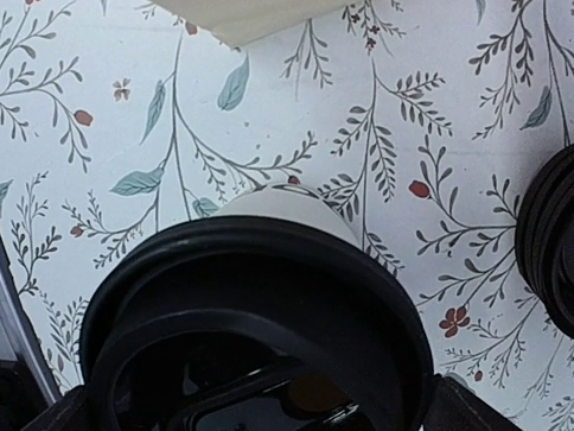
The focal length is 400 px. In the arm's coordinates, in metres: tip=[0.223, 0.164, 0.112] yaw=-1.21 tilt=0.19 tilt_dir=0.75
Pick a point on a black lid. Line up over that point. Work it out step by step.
Black lid: at (254, 353)
Spot straight below the gripper: (263, 408)
Offset right in the image ≈ -0.002 m
Offset up in the image ≈ 0.021 m
Image right, in the arm's axes = (cos(yaw), sin(yaw)) = (cos(-1.21), sin(-1.21)) = (0.353, -0.936)
Image up, in the arm's axes = (-sin(yaw), cos(yaw)) = (0.936, 0.353)
Move = offset right × image right + offset up × image up = -0.002 × (0.353, -0.936) + 0.021 × (0.936, 0.353) = (0.019, 0.009) m
New position = tip + move = (0.223, 0.164) + (0.019, 0.009) = (0.242, 0.173) m
Length of the move = √(0.019² + 0.009²) = 0.021 m
Lined up already (within 0.02 m)? 0.021 ≥ 0.02, so no
